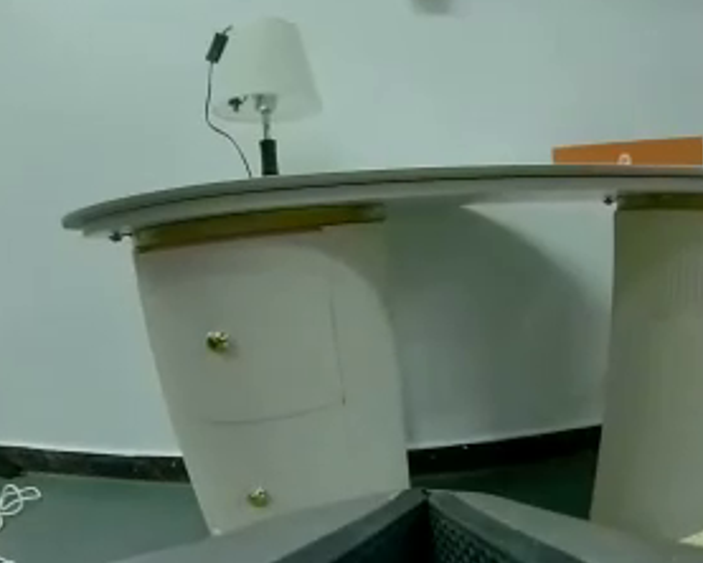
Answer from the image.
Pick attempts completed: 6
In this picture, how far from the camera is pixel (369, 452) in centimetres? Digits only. 53.6
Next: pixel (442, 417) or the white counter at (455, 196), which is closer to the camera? white counter at (455, 196)
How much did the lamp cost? The photo can't tell me that.
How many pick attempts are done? 6 attempts.
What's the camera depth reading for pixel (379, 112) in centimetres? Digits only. 87.5
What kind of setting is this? It is an indoor room with a pale wall and a dark green floor.
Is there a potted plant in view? No, I don't see one.
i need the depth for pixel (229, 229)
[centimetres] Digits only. 43.0
